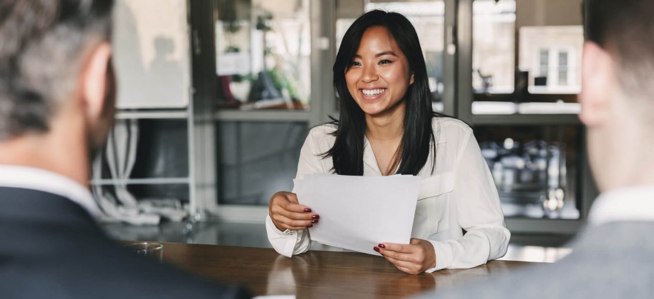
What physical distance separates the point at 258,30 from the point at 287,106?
24.8 inches

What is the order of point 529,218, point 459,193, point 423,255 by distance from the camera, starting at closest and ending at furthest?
point 423,255, point 459,193, point 529,218

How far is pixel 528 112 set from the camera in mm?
4535

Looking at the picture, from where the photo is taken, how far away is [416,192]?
135 centimetres

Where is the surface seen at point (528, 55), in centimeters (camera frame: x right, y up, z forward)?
(149, 70, 464)

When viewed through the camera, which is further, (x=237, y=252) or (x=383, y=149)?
(x=383, y=149)

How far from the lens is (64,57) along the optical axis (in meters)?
0.53

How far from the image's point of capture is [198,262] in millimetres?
1438

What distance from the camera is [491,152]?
17.1ft

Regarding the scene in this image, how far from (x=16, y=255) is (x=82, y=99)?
0.14 meters

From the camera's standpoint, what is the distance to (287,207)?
1569 mm

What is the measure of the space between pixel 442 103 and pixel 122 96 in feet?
7.53

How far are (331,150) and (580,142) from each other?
3.25 meters

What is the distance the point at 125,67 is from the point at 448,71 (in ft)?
7.60

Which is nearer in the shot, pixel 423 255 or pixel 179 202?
pixel 423 255

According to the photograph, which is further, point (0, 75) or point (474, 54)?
point (474, 54)

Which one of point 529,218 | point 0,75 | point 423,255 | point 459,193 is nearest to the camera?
point 0,75

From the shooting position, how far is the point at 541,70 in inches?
183

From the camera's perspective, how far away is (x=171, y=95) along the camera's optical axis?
452 cm

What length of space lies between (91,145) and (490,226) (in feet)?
4.18

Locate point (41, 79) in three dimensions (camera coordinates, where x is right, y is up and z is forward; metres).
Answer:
(-0.24, 0.06, 0.52)

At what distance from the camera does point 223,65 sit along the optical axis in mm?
4863

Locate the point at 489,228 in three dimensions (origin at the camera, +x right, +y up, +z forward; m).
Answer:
(0.42, -0.20, 1.63)
